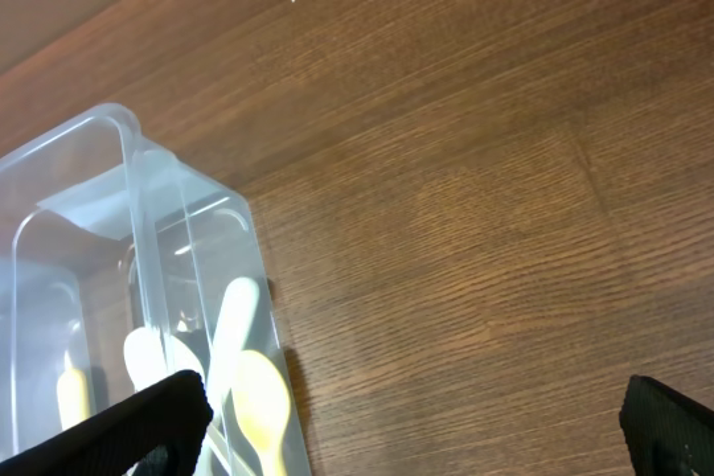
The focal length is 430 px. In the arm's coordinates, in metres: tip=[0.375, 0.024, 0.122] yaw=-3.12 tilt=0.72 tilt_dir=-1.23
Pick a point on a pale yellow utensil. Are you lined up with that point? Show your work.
Pale yellow utensil: pixel (261, 392)
Spot straight below the gripper: (483, 366)
Gap right in the image ≈ -0.120 m
Gap up in the image ≈ -0.015 m
Image right, in the arm's axes = (cos(yaw), sin(yaw)) = (cos(-3.12), sin(-3.12)) = (-1.000, -0.022)
Image up, in the arm's axes = (-sin(yaw), cos(yaw)) = (0.022, -1.000)
Move = gap right × image right + gap up × image up = -0.120 × (-1.000, -0.022) + (-0.015) × (0.022, -1.000) = (0.120, 0.018) m
New position = tip + move = (0.375, 0.024) + (0.120, 0.018) = (0.495, 0.042) m
Distance to move = √(0.120² + 0.018²) = 0.121 m
Lined up (within 0.02 m)? 0.121 ≥ 0.02, so no
